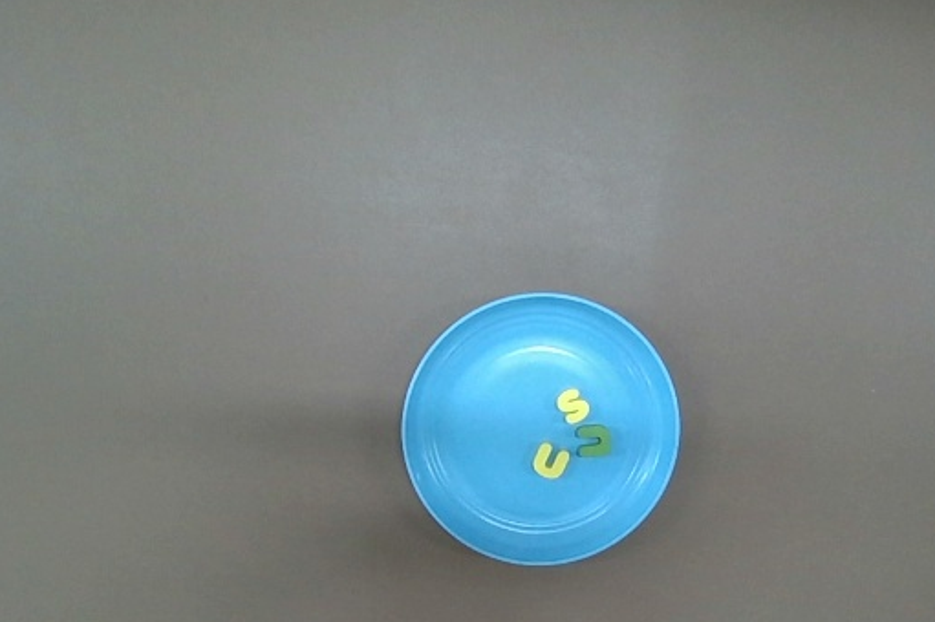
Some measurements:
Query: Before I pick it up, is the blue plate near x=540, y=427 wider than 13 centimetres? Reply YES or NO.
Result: YES
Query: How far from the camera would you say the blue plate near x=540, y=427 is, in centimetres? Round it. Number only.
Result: 52
